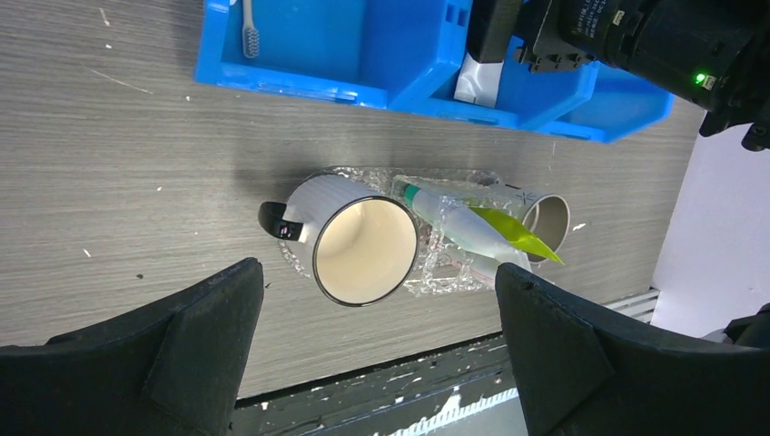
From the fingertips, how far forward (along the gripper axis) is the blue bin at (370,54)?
0.249 m ahead.

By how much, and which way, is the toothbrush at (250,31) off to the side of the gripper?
About 0.100 m to the left, I think.

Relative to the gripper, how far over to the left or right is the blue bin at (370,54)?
From here, 0.010 m to the left.

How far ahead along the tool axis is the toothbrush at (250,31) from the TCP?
About 0.218 m.

